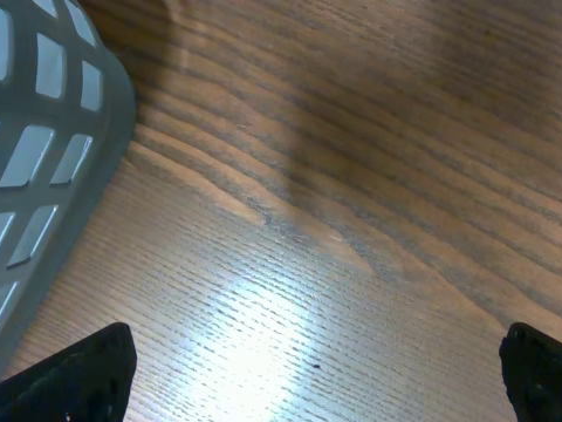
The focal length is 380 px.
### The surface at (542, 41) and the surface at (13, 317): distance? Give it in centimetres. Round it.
29 centimeters

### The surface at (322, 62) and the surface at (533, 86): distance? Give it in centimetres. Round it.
10 centimeters

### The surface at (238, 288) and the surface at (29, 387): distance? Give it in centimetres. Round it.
14 centimeters

